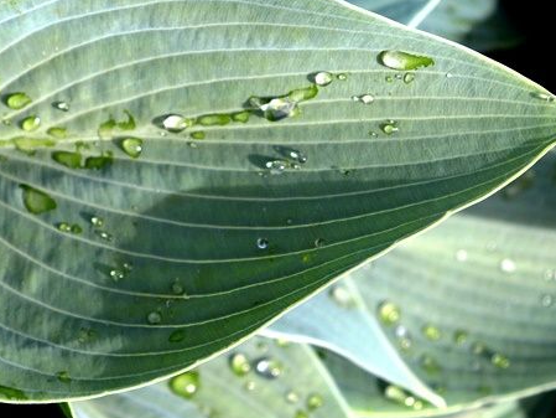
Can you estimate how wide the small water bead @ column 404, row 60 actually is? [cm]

Somewhere near 0.4 cm.

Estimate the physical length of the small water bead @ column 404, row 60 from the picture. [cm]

Somewhere around 1.1 cm.

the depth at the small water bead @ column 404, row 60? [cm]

29.5 cm.

